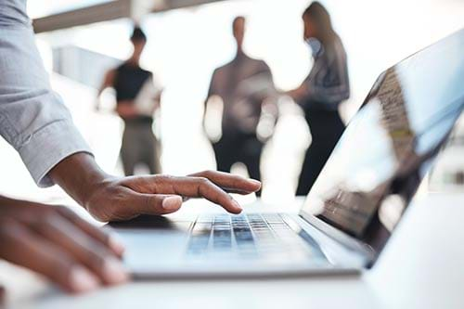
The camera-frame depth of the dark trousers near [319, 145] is 4.175 meters.
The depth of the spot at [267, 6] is 6.639 meters.
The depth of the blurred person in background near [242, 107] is 4.870 meters.
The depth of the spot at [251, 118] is 4.884 meters.
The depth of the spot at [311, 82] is 4.239 meters.
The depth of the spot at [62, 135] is 1.993 meters.
